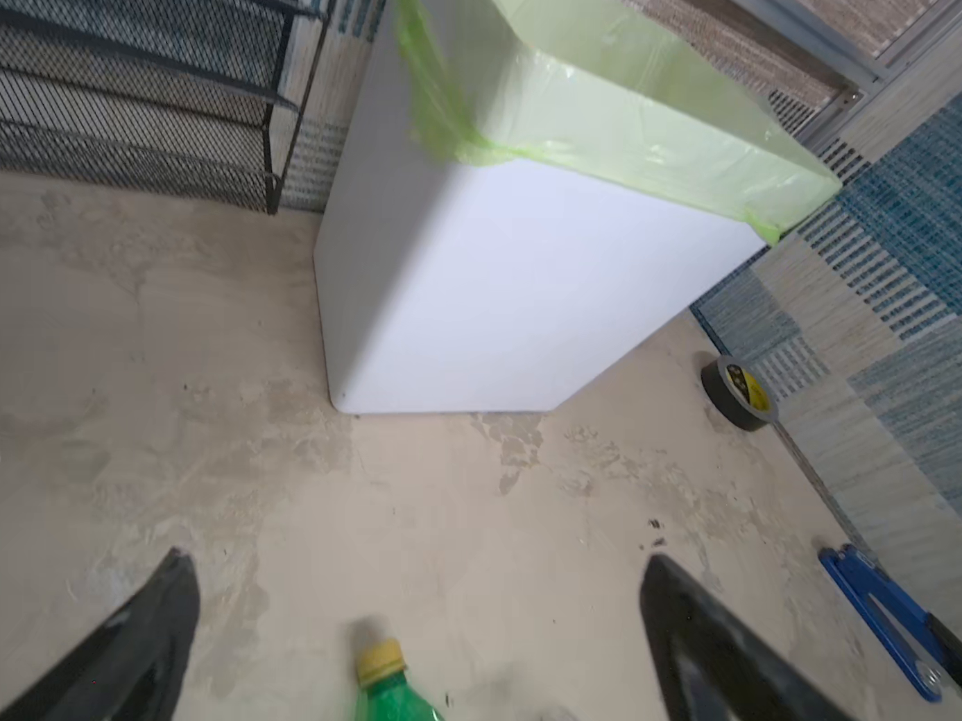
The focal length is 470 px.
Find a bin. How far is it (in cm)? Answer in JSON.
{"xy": [563, 177], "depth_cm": 24.7}
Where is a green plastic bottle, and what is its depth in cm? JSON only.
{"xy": [387, 702], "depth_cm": 28.5}
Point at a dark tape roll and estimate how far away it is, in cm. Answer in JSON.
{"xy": [734, 390], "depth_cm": 67.2}
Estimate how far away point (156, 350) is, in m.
0.39
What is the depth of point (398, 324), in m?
0.32
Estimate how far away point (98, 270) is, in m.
0.41
